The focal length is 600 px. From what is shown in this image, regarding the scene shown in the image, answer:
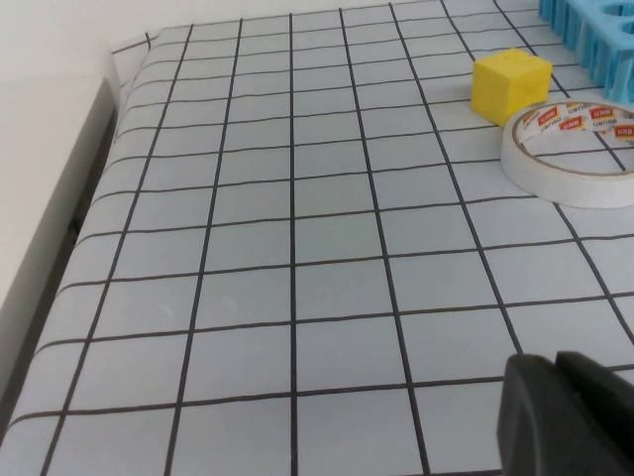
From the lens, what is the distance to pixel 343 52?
53.4cm

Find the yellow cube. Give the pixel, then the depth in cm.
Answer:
[509,83], 38.8 cm

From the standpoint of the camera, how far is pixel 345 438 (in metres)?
0.239

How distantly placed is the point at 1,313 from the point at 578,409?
370mm

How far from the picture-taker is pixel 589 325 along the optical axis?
0.273 m

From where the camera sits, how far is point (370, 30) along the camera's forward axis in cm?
56.7

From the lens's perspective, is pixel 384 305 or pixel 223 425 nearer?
pixel 223 425

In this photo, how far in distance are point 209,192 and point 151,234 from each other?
4.9cm

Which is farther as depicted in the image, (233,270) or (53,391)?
(233,270)

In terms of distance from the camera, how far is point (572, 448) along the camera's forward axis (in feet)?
0.258

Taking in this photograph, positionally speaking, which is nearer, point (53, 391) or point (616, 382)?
point (616, 382)

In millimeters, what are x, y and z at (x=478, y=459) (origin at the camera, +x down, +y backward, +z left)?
(81, -228, -60)

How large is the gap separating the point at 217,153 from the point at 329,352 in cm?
19.9

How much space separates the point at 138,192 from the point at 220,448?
0.663ft

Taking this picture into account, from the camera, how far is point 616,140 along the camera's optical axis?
1.280ft

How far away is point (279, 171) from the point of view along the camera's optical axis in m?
0.394

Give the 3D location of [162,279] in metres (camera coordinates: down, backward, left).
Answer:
(0.019, -0.321, 0.083)

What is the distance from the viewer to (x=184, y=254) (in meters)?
0.336
